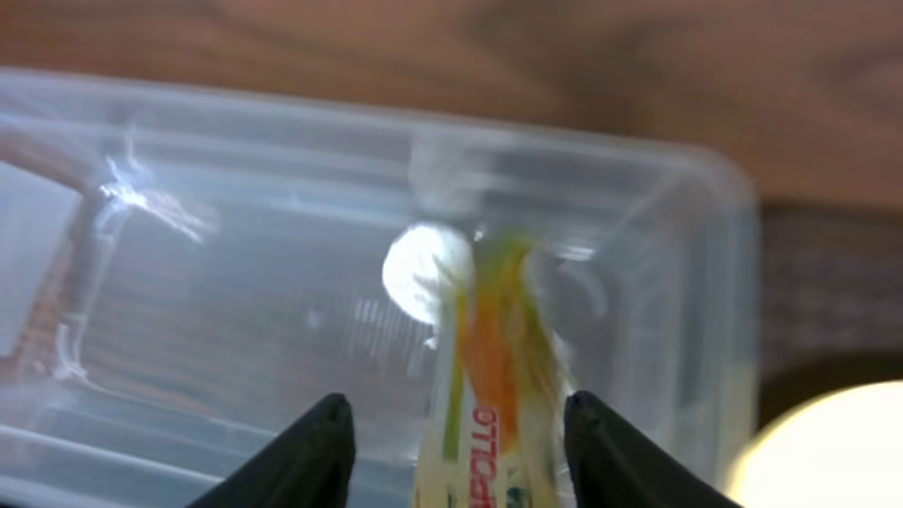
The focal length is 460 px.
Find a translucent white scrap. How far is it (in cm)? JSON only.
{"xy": [428, 263], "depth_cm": 21.0}
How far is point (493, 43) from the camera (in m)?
0.27
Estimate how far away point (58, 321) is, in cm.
24.2
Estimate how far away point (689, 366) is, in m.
0.21
